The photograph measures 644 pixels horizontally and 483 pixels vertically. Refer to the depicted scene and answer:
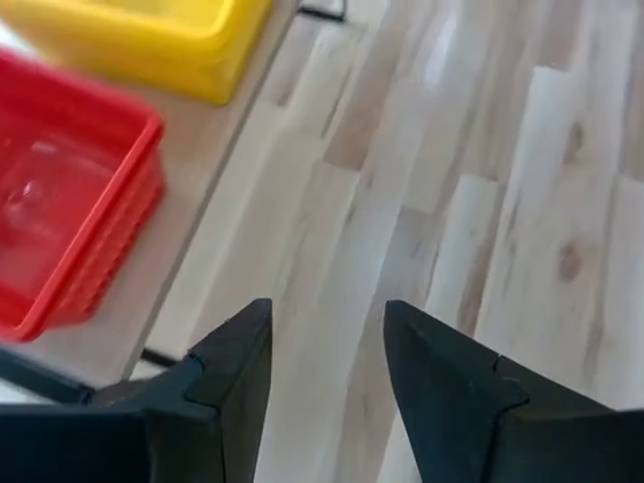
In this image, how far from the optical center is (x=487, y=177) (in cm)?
41.8

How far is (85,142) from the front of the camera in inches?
9.71

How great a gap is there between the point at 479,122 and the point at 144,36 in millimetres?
328

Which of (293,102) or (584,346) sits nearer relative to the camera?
(584,346)

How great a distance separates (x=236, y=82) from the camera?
0.871 feet

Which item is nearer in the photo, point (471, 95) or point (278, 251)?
point (278, 251)

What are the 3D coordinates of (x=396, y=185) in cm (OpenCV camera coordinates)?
(6.9, -5.2, 41.4)

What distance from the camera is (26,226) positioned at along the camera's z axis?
0.23 metres

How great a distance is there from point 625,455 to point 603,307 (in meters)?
0.40

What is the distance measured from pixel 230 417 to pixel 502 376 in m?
0.04

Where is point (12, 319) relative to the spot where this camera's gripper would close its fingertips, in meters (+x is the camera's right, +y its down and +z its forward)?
(-0.133, 0.013, 0.063)

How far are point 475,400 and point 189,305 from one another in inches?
13.38

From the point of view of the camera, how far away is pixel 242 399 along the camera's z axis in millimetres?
67

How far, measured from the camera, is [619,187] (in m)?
0.42

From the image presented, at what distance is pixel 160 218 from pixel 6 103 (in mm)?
120

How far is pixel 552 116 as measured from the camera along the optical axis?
440 millimetres

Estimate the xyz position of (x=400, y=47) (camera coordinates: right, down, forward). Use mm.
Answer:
(82, -205, 466)

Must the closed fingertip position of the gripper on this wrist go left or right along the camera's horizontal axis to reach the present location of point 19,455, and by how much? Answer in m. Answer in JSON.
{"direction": "left", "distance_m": 0.028}

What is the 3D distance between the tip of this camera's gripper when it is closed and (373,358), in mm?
268

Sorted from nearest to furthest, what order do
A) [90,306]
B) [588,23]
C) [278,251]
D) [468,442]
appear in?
[468,442] → [90,306] → [278,251] → [588,23]

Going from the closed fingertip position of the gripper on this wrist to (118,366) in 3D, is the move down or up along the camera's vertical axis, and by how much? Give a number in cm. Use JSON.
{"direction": "down", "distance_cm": 4.4}

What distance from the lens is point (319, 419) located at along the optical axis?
1.140 feet

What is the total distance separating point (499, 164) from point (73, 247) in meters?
0.38

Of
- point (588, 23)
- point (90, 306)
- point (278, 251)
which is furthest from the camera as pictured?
point (588, 23)

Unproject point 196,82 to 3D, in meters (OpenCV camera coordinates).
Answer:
(-0.072, -0.091, 0.246)

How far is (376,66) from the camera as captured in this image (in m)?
0.46
